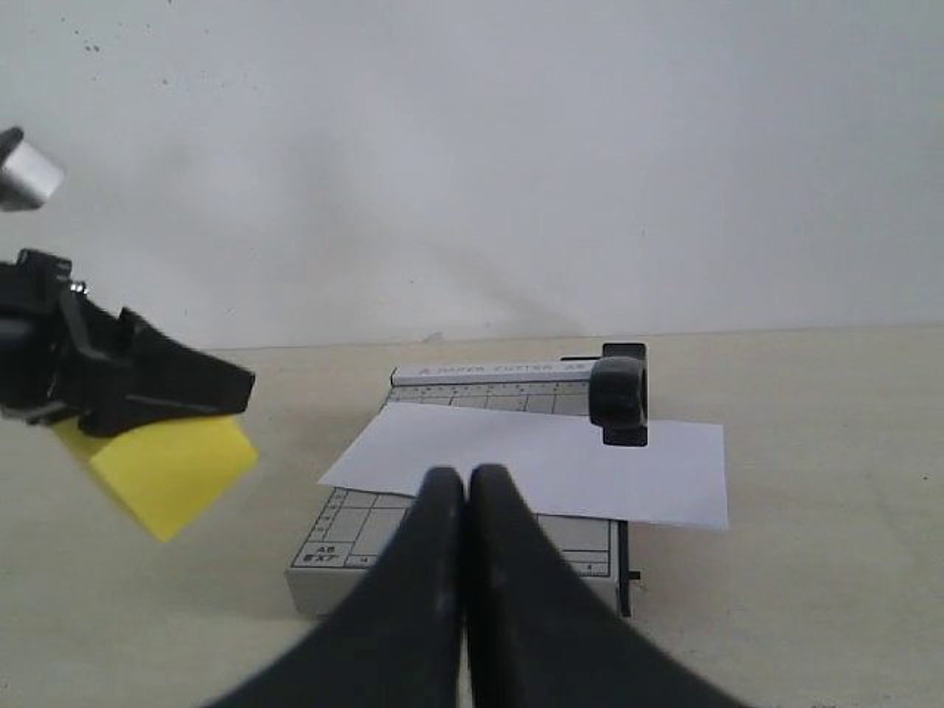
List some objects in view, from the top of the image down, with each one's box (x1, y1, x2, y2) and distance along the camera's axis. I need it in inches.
- paper cutter: [286, 357, 637, 617]; 16.5 in
- white paper sheet: [322, 403, 729, 528]; 17.6 in

